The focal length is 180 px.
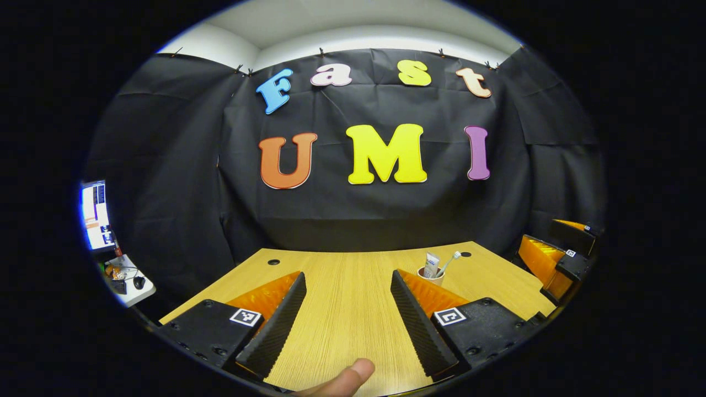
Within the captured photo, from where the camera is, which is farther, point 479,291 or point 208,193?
point 208,193

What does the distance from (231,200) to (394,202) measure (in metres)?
0.739

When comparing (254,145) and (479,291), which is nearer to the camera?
(479,291)

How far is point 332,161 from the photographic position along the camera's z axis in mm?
674

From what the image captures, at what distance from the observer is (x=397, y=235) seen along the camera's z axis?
0.688 m

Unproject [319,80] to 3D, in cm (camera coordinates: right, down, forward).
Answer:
(-15.0, -65.2, 63.1)

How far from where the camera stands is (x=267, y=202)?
694 millimetres

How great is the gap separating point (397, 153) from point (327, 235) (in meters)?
0.465

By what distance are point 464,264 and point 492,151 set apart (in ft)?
2.018

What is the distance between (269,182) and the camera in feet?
2.229

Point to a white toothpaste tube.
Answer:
(432, 263)

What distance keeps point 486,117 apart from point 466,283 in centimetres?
87.7

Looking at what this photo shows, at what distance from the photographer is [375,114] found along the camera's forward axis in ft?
2.074

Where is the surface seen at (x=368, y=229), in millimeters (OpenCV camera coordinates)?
(71, 121, 693)

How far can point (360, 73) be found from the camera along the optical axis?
626 mm

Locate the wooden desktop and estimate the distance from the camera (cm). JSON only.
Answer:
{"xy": [353, 309], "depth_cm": 42.3}

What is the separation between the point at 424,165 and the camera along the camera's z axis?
65.0 cm

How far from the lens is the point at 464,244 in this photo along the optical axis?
0.701 metres

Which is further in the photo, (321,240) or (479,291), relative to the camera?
(321,240)
